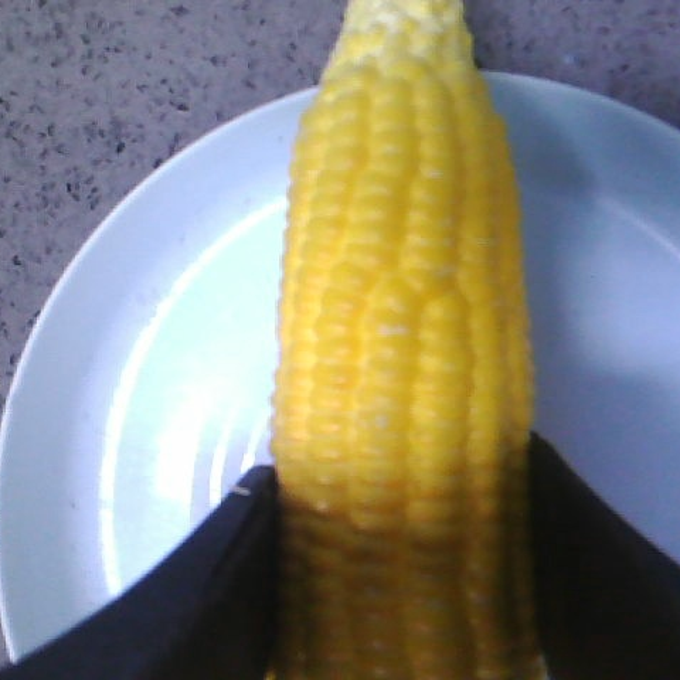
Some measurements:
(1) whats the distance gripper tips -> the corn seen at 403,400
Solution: 2.8 centimetres
